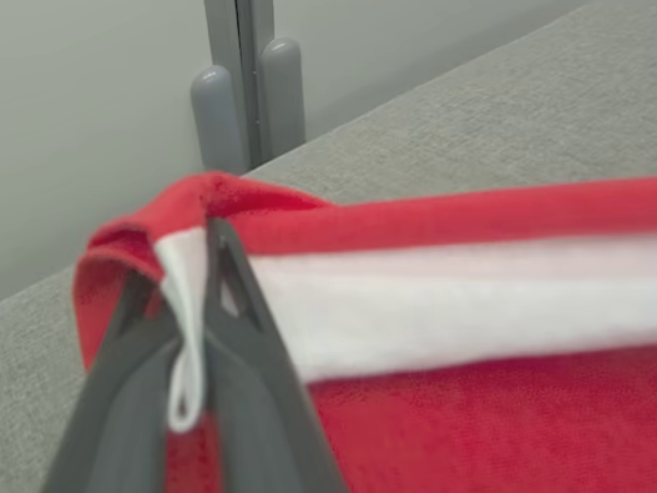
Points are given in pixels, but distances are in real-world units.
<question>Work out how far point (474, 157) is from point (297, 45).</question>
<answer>The distance separating point (474, 157) and point (297, 45) is roughly 32 cm.</answer>
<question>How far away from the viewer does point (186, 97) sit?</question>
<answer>The range from the camera to point (186, 97) is 50 cm.</answer>
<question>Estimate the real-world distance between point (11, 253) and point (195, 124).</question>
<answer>The segment joining point (11, 253) and point (195, 124) has a length of 20 cm.</answer>
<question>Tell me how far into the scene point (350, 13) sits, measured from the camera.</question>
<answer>From the viewpoint of this photo, point (350, 13) is 54 cm away.</answer>
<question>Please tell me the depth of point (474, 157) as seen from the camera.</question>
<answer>Relative to the camera, point (474, 157) sits at a depth of 26 cm.</answer>
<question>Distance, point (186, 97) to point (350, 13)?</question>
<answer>Straight-line distance, point (186, 97) to point (350, 13): 17 cm.</answer>
